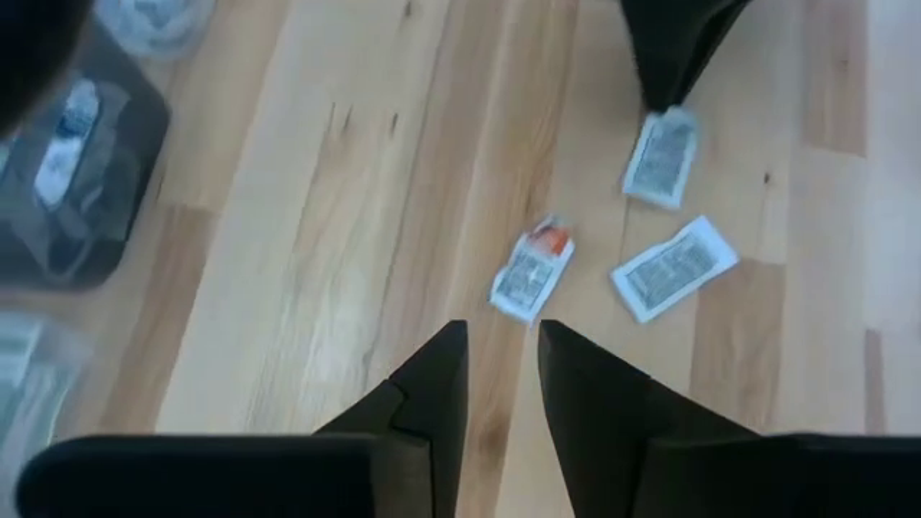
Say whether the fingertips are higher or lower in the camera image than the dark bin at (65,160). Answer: lower
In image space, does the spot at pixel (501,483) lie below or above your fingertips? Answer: below
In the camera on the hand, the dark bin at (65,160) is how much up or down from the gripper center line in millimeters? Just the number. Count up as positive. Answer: 28
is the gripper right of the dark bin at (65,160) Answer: yes
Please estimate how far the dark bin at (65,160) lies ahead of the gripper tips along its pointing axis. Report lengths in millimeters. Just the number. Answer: 116
